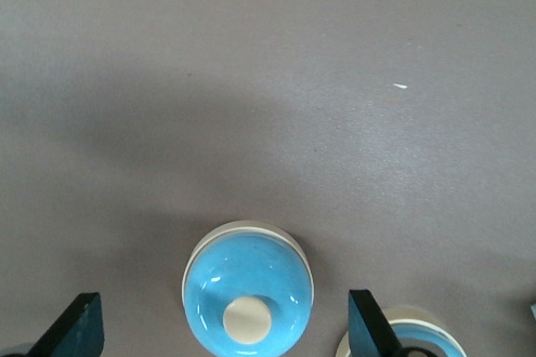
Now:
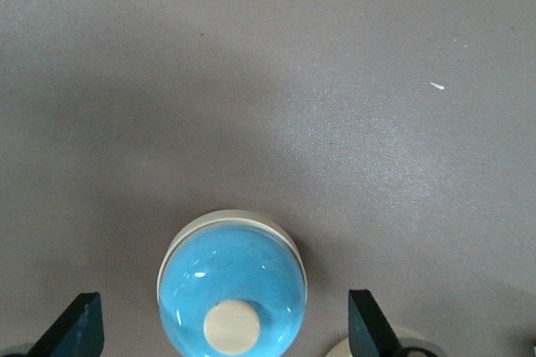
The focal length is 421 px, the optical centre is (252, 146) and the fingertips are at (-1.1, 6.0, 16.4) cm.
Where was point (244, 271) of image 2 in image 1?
[254, 272]
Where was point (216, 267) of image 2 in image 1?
[228, 270]
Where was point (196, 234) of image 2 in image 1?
[210, 245]
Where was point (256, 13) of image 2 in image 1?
[232, 49]
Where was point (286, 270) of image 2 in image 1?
[291, 268]
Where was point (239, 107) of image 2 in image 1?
[231, 131]
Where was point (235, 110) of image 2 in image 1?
[228, 134]
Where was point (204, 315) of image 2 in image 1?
[222, 311]
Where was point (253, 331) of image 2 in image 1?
[266, 322]
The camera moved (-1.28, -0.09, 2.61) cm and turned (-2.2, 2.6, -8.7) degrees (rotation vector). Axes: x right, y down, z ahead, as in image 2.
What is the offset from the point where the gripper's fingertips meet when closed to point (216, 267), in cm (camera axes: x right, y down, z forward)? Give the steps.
Same point in image 1: (228, 270)
Lens distortion: small
Without the rotation = (228, 270) rotated by (2.2, -2.6, 8.7) degrees = (192, 247)
Shift in x = 192 − 216 = -24 px
Pixels from centre = 192 − 252 = -60 px
Depth = (focal length × move right − pixels from centre × move ahead) / shift = (421 × (-1.28) − (-60) × 2.61) / (-24) = (-538.88 − (-156.6)) / (-24) = -382.28 / (-24) = 15.9 cm
Right of the camera = (x − centre x) × depth / focal length = (216 − 252) × 15.9 / 421 = -1.4 cm
Down from the camera = (y − centre y) × depth / focal length = (267 − 146) × 15.9 / 421 = 4.6 cm
Offset = (right, down, depth) − fingertips = (-1.4, 4.6, 15.9) − (-1.1, 6.0, 16.4) = (-0.3, -1.4, -0.5) cm
Would the fingertips close on that exact spot? maybe
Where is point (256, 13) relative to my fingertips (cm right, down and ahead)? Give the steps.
Same point in image 1: (232, 49)
Lens distortion: small
Without the rotation = (232, 49) rotated by (2.2, -2.6, 8.7) degrees = (229, 28)
Shift in x = 229 − 256 = -27 px
Pixels from centre = 229 − 252 = -23 px
Depth = (focal length × move right − pixels from centre × move ahead) / shift = (421 × (-1.28) − (-23) × 2.61) / (-27) = (-538.88 − (-60.03)) / (-27) = -478.85 / (-27) = 17.7 cm
Right of the camera = (x − centre x) × depth / focal length = (256 − 252) × 17.7 / 421 = 0.2 cm
Down from the camera = (y − centre y) × depth / focal length = (13 − 146) × 17.7 / 421 = -5.6 cm
Offset = (right, down, depth) − fingertips = (0.2, -5.6, 17.7) − (-1.1, 6.0, 16.4) = (1.3, -11.6, 1.3) cm
Would the fingertips close on that exact spot? no
